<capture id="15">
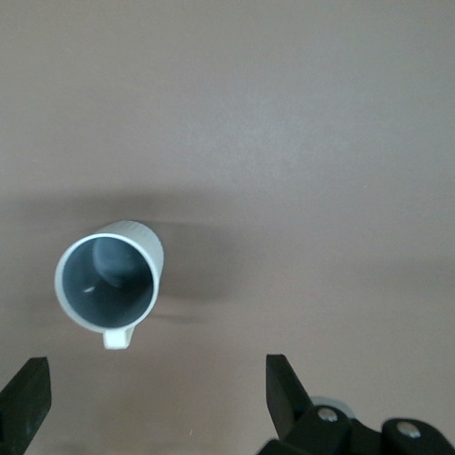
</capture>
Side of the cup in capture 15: left.
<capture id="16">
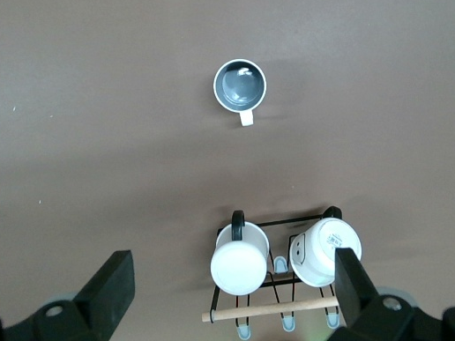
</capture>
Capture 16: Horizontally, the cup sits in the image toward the right.
